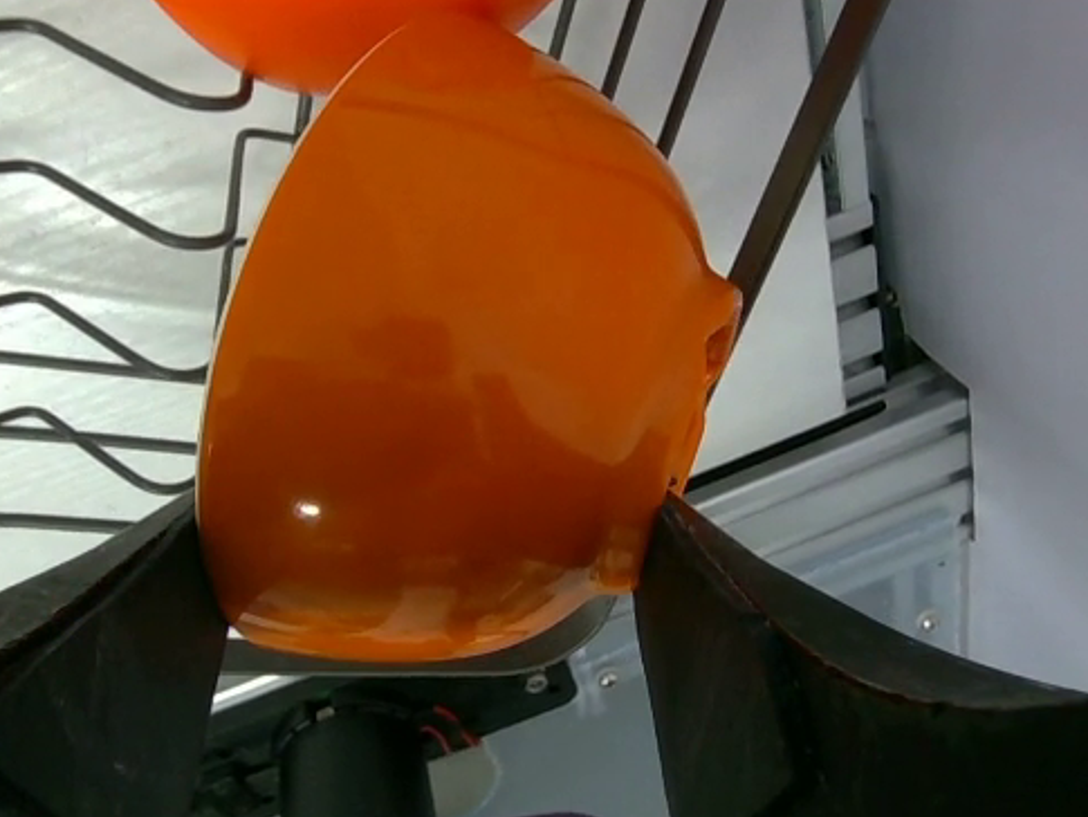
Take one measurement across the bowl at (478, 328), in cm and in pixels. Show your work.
Real size ≈ 8.9 cm
Edge pixels: (368, 660), (564, 70)
Apparent size = √((564 - 368)² + (660 - 70)²) = 622 px
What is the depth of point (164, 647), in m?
0.109
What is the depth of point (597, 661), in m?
0.400
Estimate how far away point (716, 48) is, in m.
0.261
